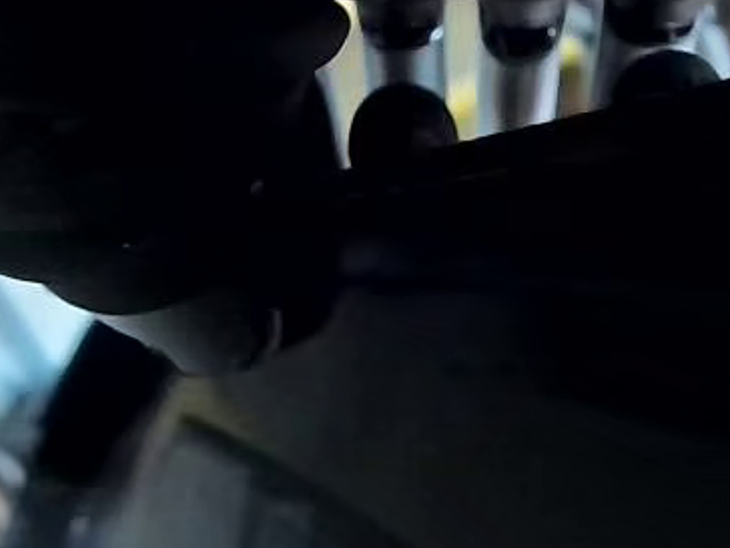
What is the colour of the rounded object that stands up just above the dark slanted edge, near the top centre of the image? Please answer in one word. Black
How far does point [386, 259] lie from the point of view of this shot (millimetres)? Digits only. 98
Is point [185, 512] nearer than 80 millimetres to the camera or not? no
Is distance camera to point [187, 352] smaller than 200 millimetres? yes
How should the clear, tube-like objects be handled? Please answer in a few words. Gently, keeping them upright
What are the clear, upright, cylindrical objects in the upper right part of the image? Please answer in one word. Tubes
depth of the spot at pixel [704, 302]
Report lengths in millimetres. Digits only. 65
